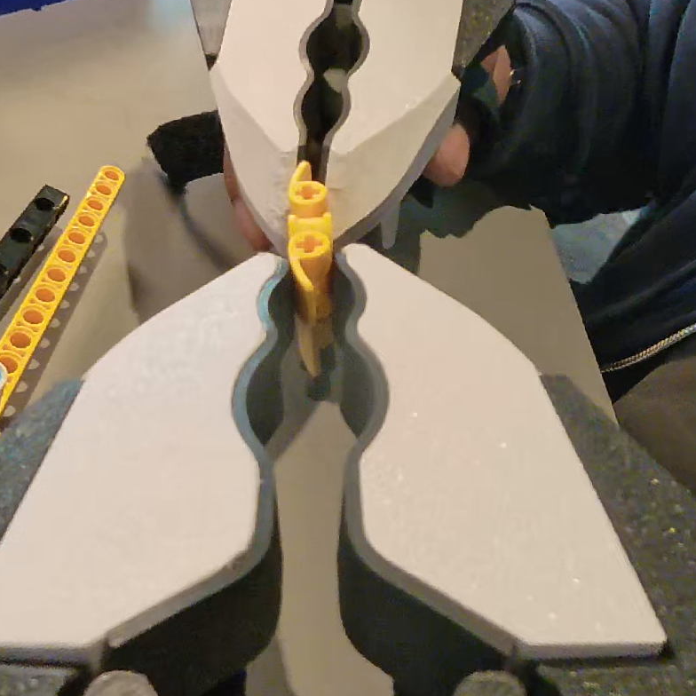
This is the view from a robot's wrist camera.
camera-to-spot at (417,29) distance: 7.0 inches.
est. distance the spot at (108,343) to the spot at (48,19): 6.8 inches.
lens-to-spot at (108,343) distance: 8.1 inches.
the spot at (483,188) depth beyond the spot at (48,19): 4.0 inches.
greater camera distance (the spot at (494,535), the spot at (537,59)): The spot at (537,59).
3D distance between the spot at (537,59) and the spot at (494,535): 12.7 inches.
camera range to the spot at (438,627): 2.7 inches.
